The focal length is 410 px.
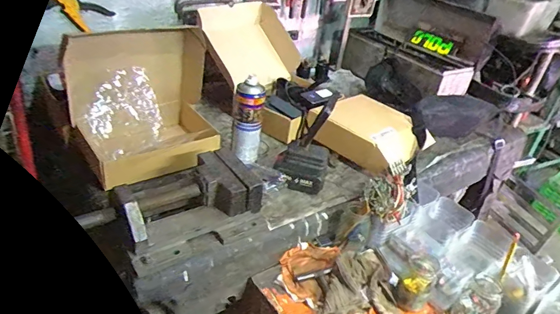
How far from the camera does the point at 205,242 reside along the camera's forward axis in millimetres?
737

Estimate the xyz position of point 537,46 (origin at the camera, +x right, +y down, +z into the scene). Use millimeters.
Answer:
(868, -373, 1378)

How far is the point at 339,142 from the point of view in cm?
100.8

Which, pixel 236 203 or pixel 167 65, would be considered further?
pixel 167 65

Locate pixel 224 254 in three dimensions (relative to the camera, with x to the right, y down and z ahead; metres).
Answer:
(-0.100, 0.177, 0.739)

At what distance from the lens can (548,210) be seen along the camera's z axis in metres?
1.75

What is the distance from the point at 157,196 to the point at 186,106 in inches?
14.97

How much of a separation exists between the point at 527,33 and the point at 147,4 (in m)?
1.22

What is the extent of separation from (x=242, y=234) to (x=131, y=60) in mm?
473

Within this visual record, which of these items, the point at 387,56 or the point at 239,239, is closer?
the point at 239,239

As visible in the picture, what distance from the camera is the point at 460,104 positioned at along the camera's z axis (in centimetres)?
123.5

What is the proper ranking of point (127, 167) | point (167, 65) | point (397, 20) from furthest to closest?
point (397, 20) → point (167, 65) → point (127, 167)

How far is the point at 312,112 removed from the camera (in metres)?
1.05

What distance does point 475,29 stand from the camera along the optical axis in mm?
1514

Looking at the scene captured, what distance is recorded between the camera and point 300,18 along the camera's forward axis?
1419 millimetres

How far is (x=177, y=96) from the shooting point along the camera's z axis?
1041 millimetres

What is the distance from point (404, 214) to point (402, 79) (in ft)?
2.21

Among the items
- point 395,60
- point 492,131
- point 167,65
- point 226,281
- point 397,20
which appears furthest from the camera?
point 397,20

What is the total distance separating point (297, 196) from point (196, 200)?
9.48 inches

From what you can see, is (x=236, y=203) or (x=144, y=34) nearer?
(x=236, y=203)

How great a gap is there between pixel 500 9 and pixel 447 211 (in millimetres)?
916

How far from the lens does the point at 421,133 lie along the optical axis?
1.05 m

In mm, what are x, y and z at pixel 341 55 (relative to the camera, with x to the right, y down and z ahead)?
(244, -400, 1611)
